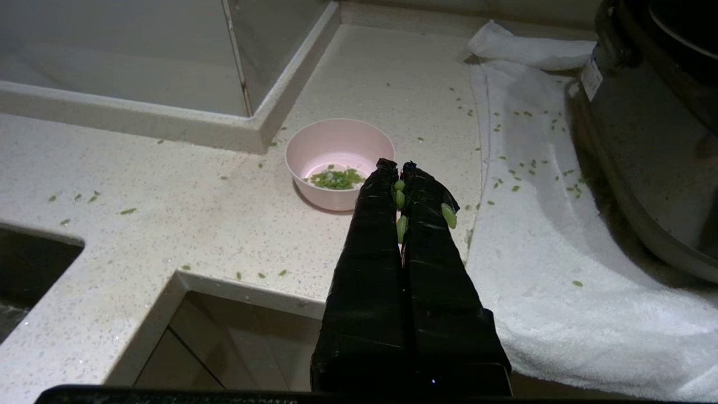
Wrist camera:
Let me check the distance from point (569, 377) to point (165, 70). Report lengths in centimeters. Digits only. 50.0
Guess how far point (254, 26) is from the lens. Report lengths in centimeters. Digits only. 39.7
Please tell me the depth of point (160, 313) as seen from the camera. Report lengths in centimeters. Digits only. 33.2
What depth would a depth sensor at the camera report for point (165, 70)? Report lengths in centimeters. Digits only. 40.1
